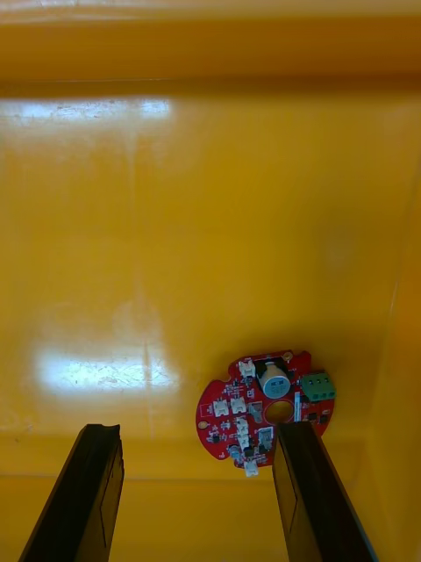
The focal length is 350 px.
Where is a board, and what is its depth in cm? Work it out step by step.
Pixel: (262, 413)
Edges: (202, 445), (322, 370)
Size in pixels = √((322 - 202)² + (445 - 370)²) = 142 px
Real size ≈ 9.1 cm
Depth = focal length × real size / size in pixels = 350 × 9.1 / 142 = 22.4 cm
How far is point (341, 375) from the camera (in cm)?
21.8
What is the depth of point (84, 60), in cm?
13.6
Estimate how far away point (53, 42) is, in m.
0.118
